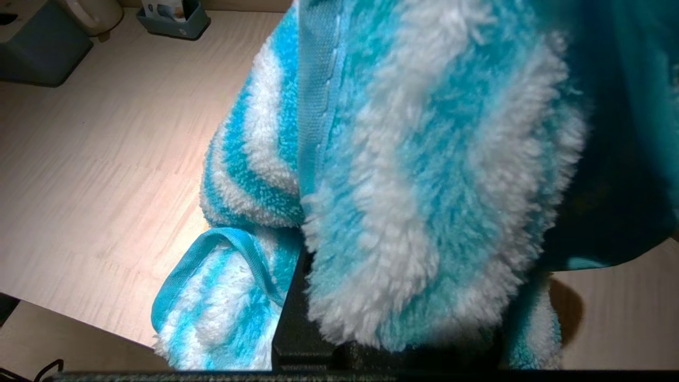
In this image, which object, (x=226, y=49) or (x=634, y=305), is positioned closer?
(x=634, y=305)

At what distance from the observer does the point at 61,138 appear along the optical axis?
560 mm

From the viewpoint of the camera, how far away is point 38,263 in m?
0.449

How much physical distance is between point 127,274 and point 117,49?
474 mm

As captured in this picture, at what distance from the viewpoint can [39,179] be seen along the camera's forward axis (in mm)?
522

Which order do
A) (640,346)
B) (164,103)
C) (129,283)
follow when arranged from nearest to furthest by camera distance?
(640,346) < (129,283) < (164,103)

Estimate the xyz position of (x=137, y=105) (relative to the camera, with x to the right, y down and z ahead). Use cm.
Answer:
(-33.8, -14.4, 56.8)

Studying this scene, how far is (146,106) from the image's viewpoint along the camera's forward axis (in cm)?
56.4

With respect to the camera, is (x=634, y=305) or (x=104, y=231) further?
(x=104, y=231)

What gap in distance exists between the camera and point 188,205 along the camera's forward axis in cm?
45.4

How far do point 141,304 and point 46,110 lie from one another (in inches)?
17.64

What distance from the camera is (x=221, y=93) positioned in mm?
546

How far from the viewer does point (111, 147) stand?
53.2 centimetres

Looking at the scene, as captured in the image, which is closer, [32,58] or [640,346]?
[640,346]

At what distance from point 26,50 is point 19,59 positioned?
0.021 metres

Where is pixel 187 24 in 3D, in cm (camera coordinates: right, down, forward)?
(-27.0, -29.8, 60.2)

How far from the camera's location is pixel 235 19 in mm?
631

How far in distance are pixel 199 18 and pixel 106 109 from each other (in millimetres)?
229

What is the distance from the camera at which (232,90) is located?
1.785ft

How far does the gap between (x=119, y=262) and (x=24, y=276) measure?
132 mm

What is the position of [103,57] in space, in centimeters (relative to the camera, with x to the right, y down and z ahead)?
(-45.4, -26.0, 65.1)

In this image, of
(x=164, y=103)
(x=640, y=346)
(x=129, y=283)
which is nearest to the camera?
(x=640, y=346)

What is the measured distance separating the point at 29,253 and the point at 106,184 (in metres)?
0.128
